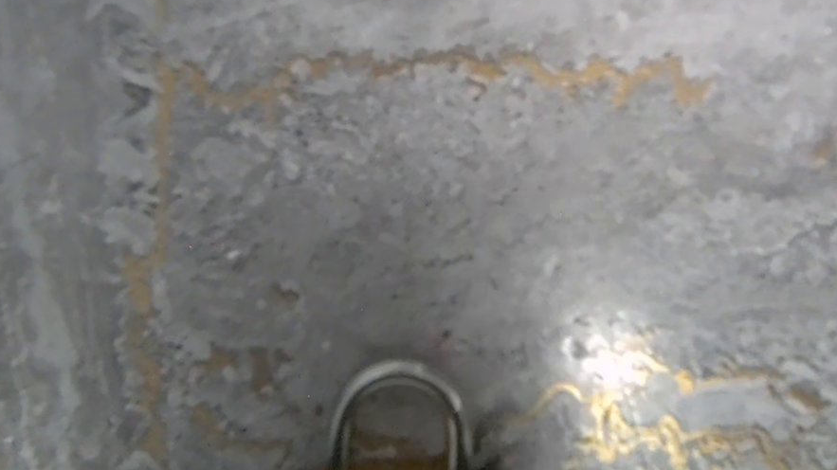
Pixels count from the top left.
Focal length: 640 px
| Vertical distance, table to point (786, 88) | 0.0 in |
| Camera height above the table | 3.5 in |
